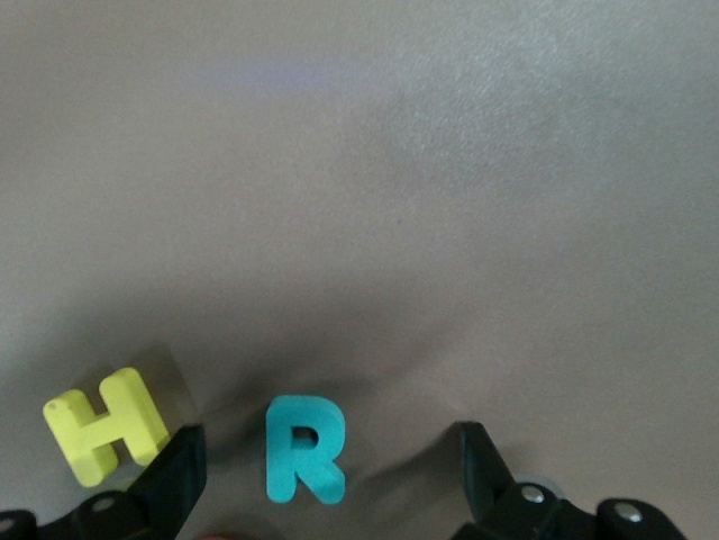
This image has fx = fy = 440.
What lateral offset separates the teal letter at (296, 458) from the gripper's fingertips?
Left by 0.4 inches
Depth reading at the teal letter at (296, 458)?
~5.5 inches
